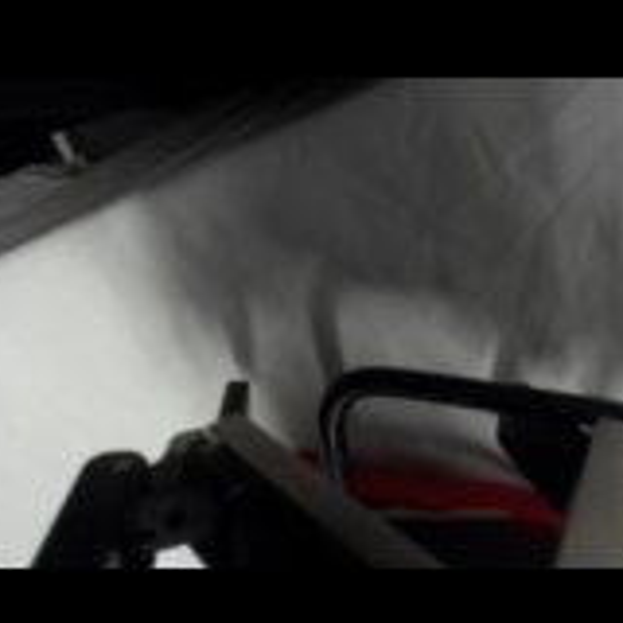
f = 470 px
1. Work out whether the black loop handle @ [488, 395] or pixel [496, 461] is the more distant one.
pixel [496, 461]
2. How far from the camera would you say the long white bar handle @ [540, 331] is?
not found
